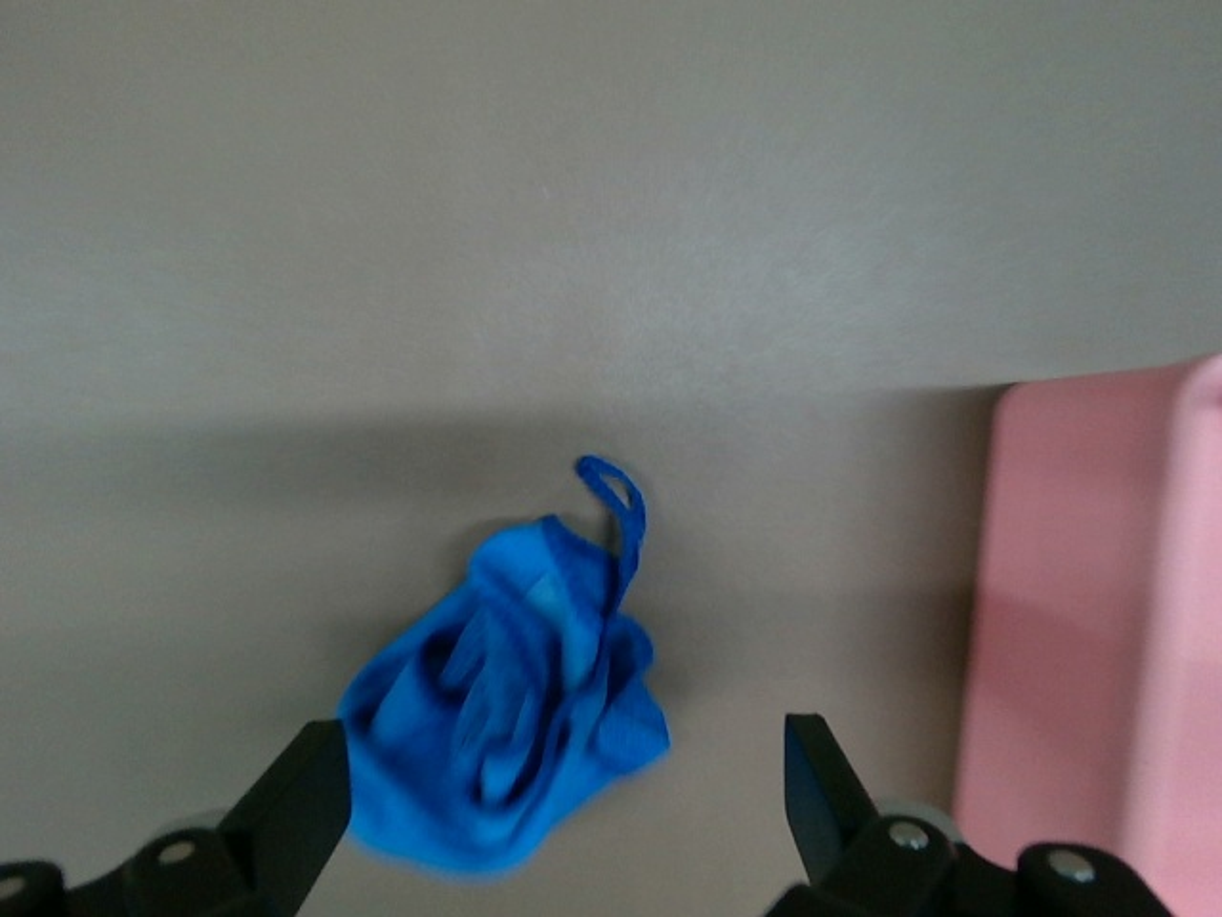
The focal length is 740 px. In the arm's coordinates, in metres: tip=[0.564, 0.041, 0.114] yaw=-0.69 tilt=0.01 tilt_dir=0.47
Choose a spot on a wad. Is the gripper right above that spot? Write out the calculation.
Wad: at (501, 717)
Where the gripper would land: (578, 624)
Gap right in the image: about -0.024 m
Gap up in the image: about -0.029 m
Image right, in the arm's axes = (cos(yaw), sin(yaw)) = (cos(-0.69), sin(-0.69)) = (0.771, -0.637)
Image up, in the arm's axes = (-sin(yaw), cos(yaw)) = (0.637, 0.771)
Move = gap right * image right + gap up * image up = -0.024 * (0.771, -0.637) + (-0.029) * (0.637, 0.771) = (-0.037, -0.007) m
Goal = tip + move = (0.564, 0.041) + (-0.037, -0.007) = (0.527, 0.034) m
Distance to move = sqrt((-0.037)^2 + (-0.007)^2) = 0.038 m
Lined up (within 0.02 m)? 0.038 >= 0.02, so no
